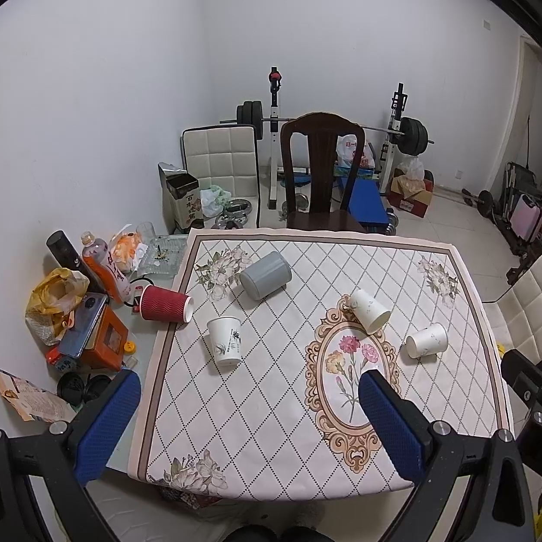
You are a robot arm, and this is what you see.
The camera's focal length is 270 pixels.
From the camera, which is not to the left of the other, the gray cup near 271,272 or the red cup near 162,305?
The gray cup
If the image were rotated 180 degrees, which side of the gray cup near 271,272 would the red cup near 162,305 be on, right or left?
Right
